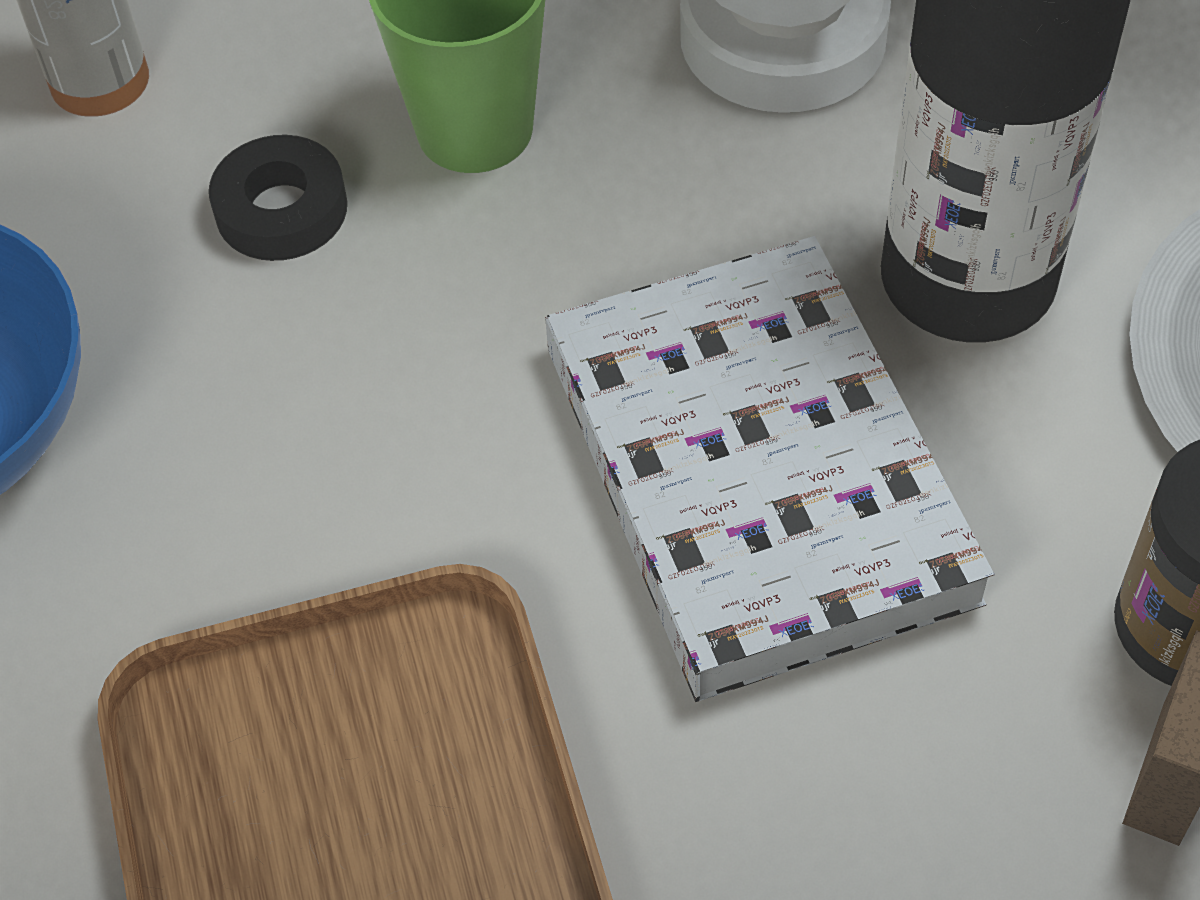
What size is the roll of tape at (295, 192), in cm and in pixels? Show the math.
True span: about 6.7 cm
Edges: (214, 213), (343, 181)
Span in pixels = sqrt((343 - 214)^2 + (213 - 181)^2) = 133 px
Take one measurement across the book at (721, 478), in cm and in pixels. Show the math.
True span: about 14.3 cm
Edges: (620, 521), (903, 403)
Span in pixels = sqrt((903 - 620)^2 + (521 - 403)^2) = 307 px
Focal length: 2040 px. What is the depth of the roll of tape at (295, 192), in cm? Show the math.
Distance = focal length * true span / span in pixels = 2040 * 6.7 / 133 = 102.8 cm
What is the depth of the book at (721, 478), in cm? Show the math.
Distance = focal length * true span / span in pixels = 2040 * 14.3 / 307 = 95.0 cm
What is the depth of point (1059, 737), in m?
0.877
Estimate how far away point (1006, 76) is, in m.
0.842
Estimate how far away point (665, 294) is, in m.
0.980
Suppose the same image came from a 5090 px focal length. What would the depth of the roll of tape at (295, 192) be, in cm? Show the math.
Distance = focal length * true span / span in pixels = 5090 * 6.7 / 133 = 256.4 cm
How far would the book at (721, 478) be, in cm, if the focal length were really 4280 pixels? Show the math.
Distance = focal length * true span / span in pixels = 4280 * 14.3 / 307 = 199.4 cm
